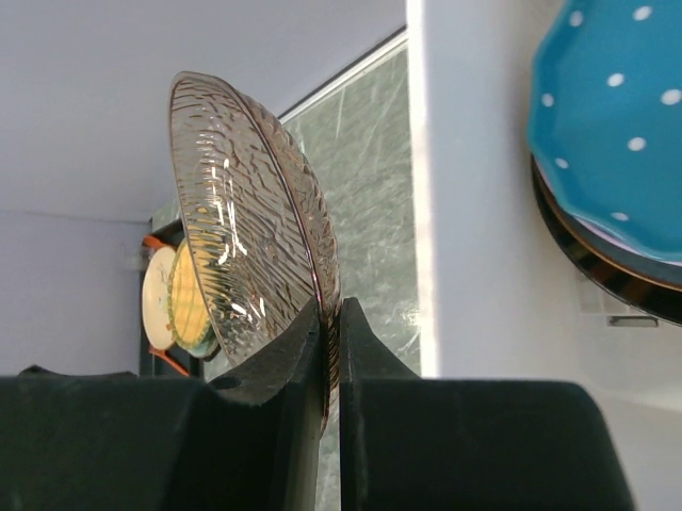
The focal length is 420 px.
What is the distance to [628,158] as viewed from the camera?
0.748 feet

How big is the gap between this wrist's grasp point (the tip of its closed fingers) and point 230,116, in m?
0.087

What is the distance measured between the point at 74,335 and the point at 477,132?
900mm

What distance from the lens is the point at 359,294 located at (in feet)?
1.573

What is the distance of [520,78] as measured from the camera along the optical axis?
28.8cm

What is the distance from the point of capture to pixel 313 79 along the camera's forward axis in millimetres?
545

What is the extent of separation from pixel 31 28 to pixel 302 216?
45.3cm

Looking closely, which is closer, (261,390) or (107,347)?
(261,390)

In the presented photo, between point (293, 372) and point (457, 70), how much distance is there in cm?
22.1

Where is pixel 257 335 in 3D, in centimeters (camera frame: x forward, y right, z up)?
(20.7, -4.5, -4.1)

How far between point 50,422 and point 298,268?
0.452ft

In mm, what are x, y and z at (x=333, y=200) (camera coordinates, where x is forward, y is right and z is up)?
(522, -20, 65)

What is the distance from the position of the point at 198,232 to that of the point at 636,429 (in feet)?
1.022

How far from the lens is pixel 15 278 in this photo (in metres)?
0.794

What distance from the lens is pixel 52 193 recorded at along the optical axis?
77.4 cm

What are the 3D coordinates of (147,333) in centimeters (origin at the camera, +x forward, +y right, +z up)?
(84.1, -40.7, -16.3)

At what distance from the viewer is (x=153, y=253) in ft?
2.909

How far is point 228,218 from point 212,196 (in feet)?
0.045

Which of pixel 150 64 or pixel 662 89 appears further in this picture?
pixel 150 64

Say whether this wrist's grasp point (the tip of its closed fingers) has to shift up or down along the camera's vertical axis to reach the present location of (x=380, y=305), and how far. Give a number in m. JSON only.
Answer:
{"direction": "down", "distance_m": 0.038}

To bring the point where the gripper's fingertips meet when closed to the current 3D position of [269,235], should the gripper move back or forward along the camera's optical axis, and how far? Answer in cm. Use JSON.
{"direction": "forward", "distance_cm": 3.5}

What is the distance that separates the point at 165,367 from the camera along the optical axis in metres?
0.842

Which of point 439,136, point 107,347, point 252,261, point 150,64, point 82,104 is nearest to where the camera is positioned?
point 252,261

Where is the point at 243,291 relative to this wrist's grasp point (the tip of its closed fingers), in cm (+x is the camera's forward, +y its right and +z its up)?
(6.3, -4.8, -0.1)

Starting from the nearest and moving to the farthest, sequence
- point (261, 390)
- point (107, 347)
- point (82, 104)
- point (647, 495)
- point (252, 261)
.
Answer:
1. point (261, 390)
2. point (252, 261)
3. point (647, 495)
4. point (82, 104)
5. point (107, 347)

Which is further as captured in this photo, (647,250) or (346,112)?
(346,112)

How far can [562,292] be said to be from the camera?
0.962 feet
